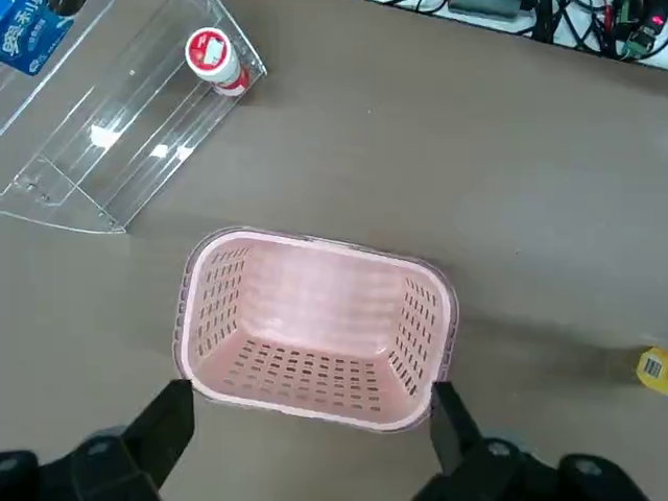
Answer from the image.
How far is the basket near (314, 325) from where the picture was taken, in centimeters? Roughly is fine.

Approx. 61 centimeters

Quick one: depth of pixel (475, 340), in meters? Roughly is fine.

Approx. 0.62 meters

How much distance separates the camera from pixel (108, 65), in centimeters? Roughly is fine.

Approx. 57 centimeters

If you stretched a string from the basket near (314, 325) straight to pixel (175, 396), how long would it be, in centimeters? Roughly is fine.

Approx. 49 centimeters

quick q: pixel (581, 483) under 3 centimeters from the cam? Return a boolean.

False

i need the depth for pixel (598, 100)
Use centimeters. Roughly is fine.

Approx. 58 centimeters

